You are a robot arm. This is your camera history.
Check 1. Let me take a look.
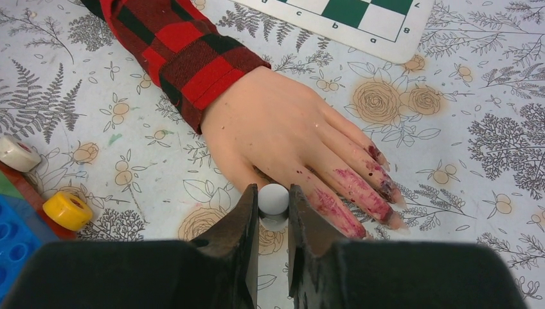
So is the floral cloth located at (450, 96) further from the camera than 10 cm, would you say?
Yes

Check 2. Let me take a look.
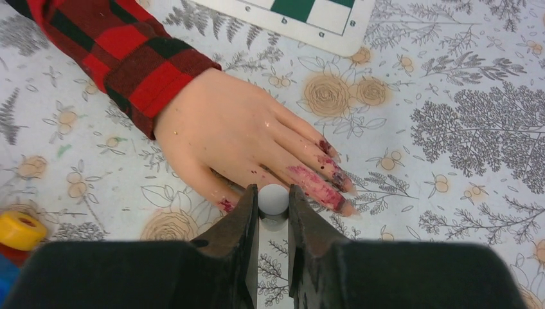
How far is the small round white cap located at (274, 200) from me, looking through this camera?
13 cm

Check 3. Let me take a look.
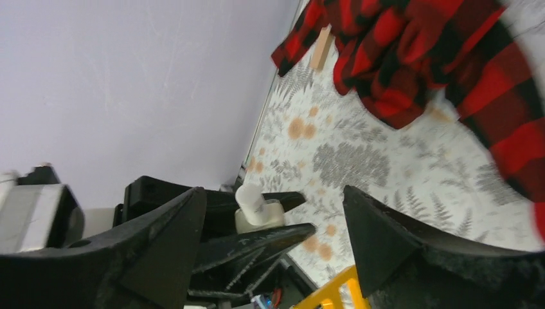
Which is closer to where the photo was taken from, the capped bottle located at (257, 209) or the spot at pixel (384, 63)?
The capped bottle located at (257, 209)

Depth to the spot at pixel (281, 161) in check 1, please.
18 cm

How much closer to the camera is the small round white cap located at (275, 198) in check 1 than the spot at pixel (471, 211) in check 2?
9 cm

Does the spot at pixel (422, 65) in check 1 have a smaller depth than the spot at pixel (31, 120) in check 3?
Yes

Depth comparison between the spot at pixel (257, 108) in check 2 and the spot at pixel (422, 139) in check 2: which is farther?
The spot at pixel (422, 139) in check 2

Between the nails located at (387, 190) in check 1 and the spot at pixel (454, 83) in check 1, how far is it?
13 cm

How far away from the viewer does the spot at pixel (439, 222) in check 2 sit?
22 cm

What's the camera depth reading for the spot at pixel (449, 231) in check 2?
22 cm

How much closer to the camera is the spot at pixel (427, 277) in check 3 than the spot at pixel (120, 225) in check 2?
13 cm

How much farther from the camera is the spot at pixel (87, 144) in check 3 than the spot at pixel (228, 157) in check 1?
39 cm

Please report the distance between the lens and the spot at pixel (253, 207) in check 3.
17 cm

